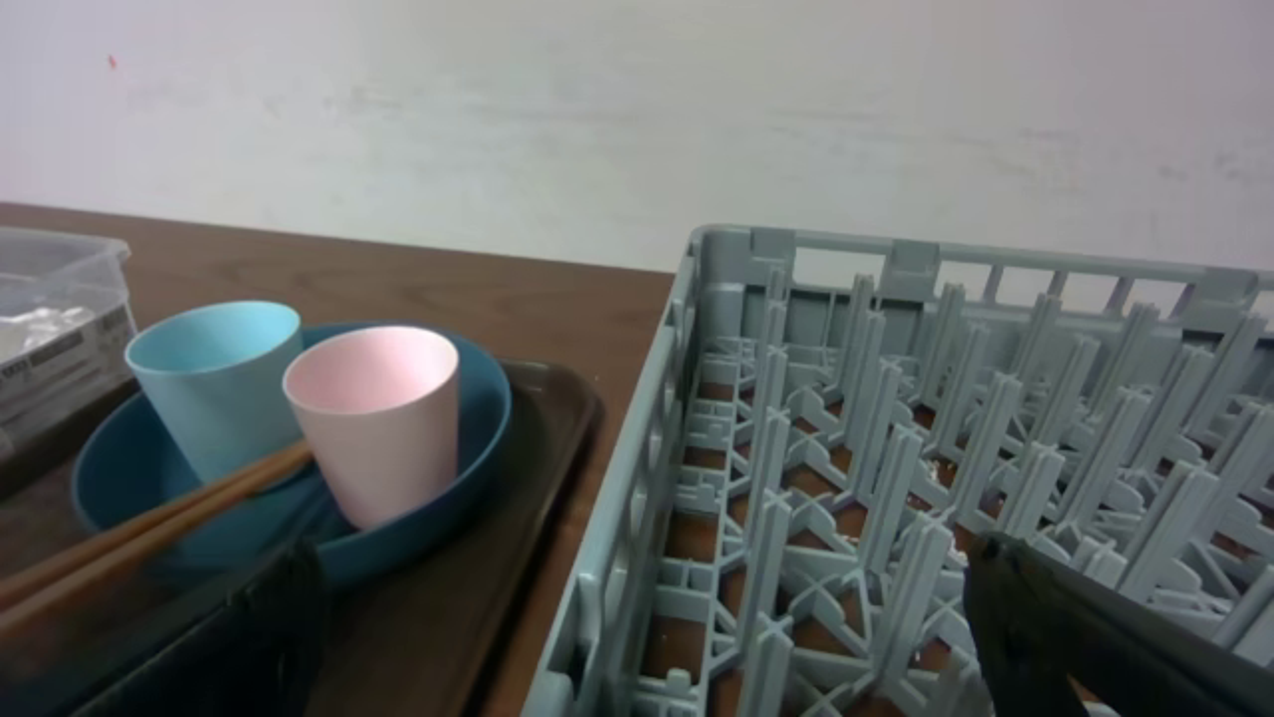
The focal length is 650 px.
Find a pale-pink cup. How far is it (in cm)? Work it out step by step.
Position in the image: (373, 381)
Opposite edges: (353, 334), (430, 498)
Apparent size = √((430 - 353)² + (498 - 334)²) = 181 px
True size ≈ 8.9 cm
Depth = focal length · true size / apparent size = 650 · 8.9 / 181 = 32.0 cm
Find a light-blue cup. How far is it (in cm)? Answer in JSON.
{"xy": [213, 415], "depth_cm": 29.7}
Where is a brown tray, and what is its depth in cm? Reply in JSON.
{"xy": [413, 640], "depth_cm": 27.6}
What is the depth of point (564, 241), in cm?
63.7
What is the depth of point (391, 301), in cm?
56.1
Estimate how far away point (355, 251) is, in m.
0.661
